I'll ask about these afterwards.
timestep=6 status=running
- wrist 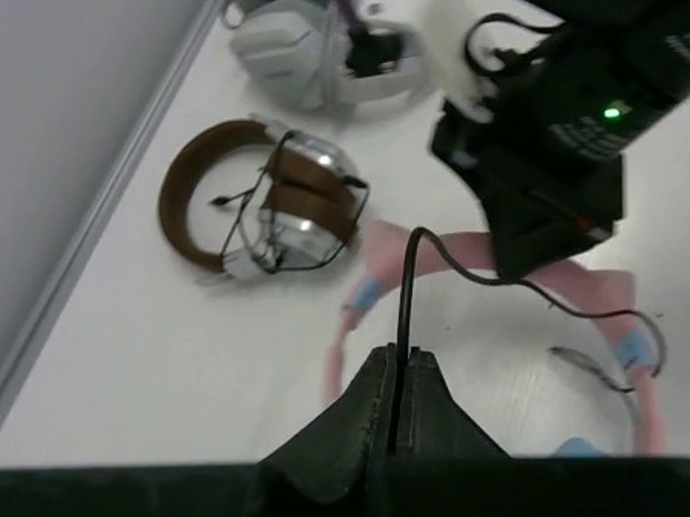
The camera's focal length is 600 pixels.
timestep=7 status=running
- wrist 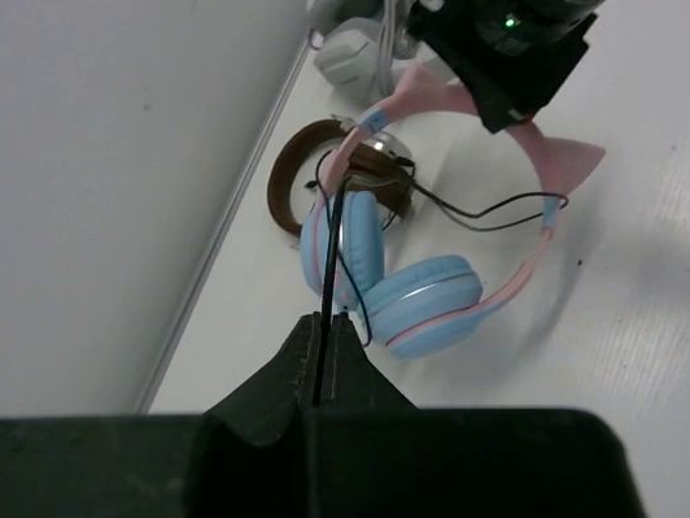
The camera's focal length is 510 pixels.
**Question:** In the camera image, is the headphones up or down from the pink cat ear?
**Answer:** down

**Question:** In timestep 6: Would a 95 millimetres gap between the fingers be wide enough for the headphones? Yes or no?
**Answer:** no

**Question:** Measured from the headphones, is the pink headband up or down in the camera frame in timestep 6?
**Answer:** down

